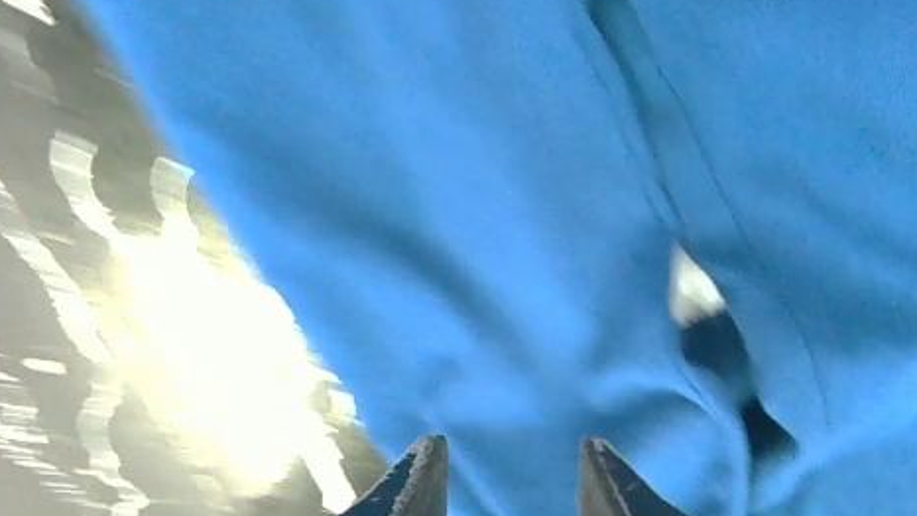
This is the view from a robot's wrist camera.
Measured at the fingertips, my distance to the blue cloth at x=457, y=101 is 87mm.
